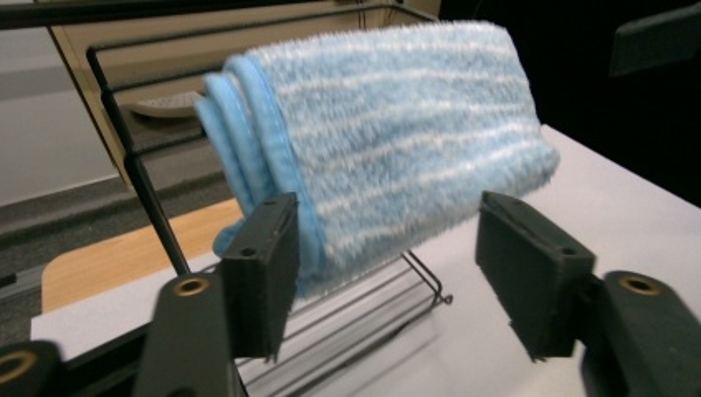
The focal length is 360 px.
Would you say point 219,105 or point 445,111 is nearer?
point 219,105

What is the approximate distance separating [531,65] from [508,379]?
1.321 m

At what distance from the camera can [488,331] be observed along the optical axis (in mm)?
360

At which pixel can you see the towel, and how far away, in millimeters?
(389, 149), 155 millimeters

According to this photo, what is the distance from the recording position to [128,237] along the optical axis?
0.444m

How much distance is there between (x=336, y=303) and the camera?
1.228 feet

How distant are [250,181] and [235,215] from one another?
36.4 cm

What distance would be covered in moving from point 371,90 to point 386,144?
0.025 metres

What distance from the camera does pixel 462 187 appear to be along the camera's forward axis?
0.163 meters

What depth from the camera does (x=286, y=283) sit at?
8.7cm

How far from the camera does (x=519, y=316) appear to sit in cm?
8.4

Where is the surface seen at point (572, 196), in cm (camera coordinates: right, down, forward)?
(33.1, -0.4, 53.2)

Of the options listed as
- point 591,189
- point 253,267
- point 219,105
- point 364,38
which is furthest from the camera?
point 591,189

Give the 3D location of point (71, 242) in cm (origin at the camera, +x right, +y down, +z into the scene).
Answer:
(-92.2, 14.4, 117.5)

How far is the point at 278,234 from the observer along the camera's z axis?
8.2 cm

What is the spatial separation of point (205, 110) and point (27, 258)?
138.3 centimetres

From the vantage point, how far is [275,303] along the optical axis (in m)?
0.078

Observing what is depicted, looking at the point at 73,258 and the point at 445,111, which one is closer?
the point at 445,111
